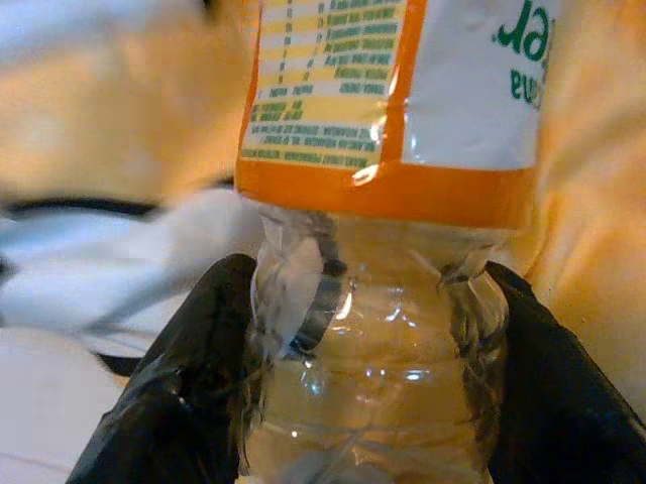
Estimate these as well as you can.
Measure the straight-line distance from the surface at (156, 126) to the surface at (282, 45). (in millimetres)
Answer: 68
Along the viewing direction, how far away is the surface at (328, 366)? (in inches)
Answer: 2.6
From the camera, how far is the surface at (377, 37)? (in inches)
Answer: 2.3
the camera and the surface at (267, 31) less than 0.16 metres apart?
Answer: Yes
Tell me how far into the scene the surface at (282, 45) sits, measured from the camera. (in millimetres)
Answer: 64
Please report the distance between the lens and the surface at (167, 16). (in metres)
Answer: 0.118
